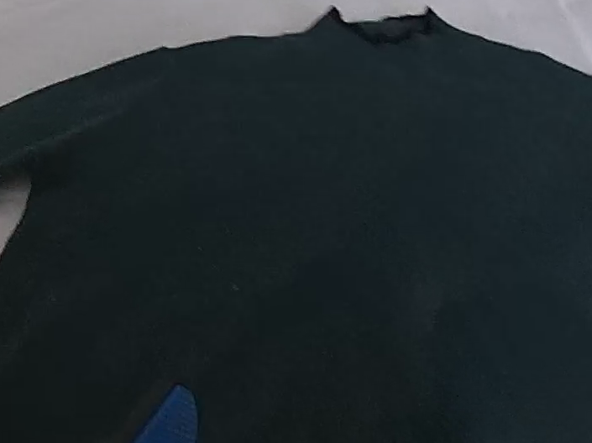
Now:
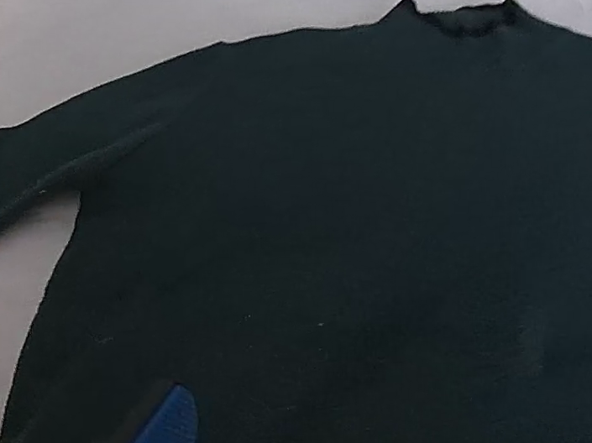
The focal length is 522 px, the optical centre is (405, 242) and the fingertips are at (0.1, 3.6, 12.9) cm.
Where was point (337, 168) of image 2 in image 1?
[259, 154]
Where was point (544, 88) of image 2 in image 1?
[452, 88]
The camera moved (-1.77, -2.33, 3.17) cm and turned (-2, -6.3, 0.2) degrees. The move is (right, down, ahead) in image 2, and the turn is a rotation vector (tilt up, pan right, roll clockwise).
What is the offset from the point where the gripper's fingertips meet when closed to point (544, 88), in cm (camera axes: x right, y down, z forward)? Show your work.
In image 1: (452, 88)
Lens distortion: too large to triangulate
Estimated depth ≈ 33.4 cm
Right of the camera ≈ 9.4 cm
Down from the camera ≈ -10.4 cm
Offset = (right, down, depth) − fingertips = (9.4, -10.4, 33.4) − (0.1, 3.6, 12.9) = (9.3, -14.0, 20.5) cm
Would closing now pinch that exact spot? no
